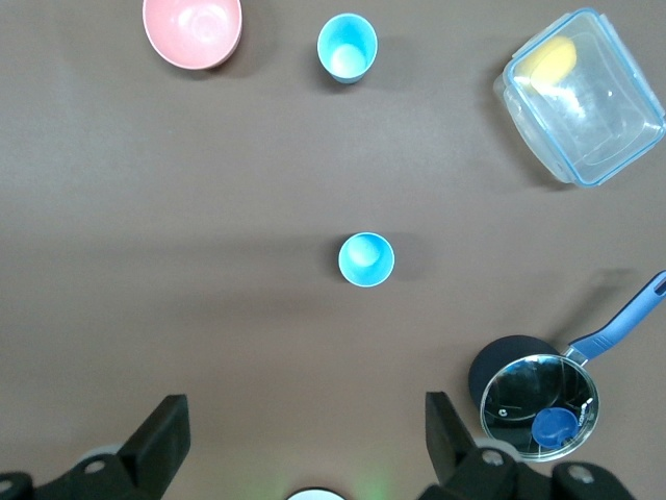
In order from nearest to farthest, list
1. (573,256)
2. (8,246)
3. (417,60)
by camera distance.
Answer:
(417,60) < (573,256) < (8,246)

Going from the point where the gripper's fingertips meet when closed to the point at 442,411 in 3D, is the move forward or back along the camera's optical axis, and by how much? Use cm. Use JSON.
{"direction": "back", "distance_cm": 3.3}

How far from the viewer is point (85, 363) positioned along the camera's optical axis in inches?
27.40

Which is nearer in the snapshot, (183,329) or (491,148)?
(491,148)

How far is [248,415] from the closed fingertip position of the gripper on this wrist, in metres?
0.60

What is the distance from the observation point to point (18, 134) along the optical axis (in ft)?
2.06

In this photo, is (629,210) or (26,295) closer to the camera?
(629,210)

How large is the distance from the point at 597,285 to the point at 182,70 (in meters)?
0.72

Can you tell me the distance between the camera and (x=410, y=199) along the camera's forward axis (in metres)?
0.62

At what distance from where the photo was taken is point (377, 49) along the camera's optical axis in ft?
1.90

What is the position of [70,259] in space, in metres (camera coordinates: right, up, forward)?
(-0.440, -0.014, 0.661)

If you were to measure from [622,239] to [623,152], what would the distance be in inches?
5.60

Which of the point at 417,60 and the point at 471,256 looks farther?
the point at 471,256

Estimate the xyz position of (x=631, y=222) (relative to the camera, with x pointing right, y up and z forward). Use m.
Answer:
(0.449, 0.044, 0.605)

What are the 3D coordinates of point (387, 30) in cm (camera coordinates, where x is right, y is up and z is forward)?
(7.4, 31.6, 57.3)

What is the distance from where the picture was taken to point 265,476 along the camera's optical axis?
720mm

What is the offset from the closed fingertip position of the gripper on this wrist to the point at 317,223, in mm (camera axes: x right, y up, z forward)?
(-17, 104, 467)

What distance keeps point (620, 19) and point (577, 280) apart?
1.231 ft

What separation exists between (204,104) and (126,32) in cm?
15.2

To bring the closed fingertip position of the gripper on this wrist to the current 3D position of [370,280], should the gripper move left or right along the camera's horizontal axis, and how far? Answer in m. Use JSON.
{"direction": "right", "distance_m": 0.064}

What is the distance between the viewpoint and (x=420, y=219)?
2.040ft

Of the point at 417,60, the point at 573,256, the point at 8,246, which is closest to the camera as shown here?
the point at 417,60

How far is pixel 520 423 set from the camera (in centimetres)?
59.0

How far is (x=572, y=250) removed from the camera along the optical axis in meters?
0.62

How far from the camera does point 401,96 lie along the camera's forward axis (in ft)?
1.93

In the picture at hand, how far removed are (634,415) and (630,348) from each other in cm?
11.9

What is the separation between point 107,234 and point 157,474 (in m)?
0.62
